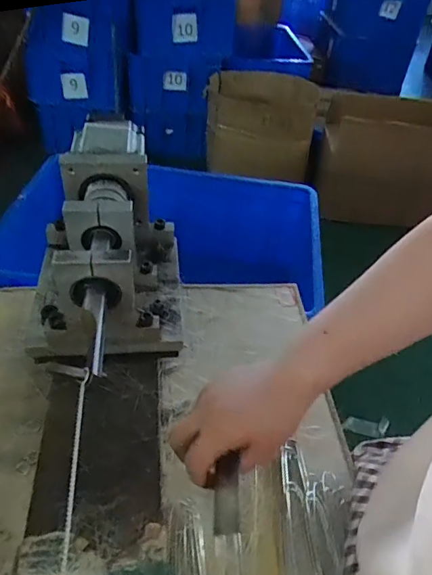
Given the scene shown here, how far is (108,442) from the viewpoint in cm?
39.1

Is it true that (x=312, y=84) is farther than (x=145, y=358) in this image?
Yes

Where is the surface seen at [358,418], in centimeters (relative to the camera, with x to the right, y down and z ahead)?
(38.8, 35.6, 124.8)

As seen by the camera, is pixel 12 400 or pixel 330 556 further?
pixel 12 400

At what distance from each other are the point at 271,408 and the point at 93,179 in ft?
0.904

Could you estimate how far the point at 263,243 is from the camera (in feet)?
3.528

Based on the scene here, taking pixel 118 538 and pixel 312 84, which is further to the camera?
pixel 312 84

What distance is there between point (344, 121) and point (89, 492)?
144.2 cm

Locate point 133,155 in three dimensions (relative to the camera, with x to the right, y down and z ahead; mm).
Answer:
(-81, -130, 453)

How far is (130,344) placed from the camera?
0.425m

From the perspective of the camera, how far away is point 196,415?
1.253 feet

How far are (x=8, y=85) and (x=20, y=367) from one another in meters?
1.544

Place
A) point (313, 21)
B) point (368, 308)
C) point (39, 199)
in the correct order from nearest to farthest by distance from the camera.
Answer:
point (368, 308) < point (39, 199) < point (313, 21)

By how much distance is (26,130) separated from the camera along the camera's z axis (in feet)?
5.910

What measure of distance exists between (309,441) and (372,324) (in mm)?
153

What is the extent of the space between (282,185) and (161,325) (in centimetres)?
62.3

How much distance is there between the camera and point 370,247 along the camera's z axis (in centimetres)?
145.7

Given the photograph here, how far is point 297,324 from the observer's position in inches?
22.05

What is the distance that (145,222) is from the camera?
50.2 centimetres

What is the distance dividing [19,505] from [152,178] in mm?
723

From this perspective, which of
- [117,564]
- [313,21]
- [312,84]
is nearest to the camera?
[117,564]

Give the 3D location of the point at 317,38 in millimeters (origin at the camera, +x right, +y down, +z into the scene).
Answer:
(315, -772, 1420)

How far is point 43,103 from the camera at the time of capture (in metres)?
1.721
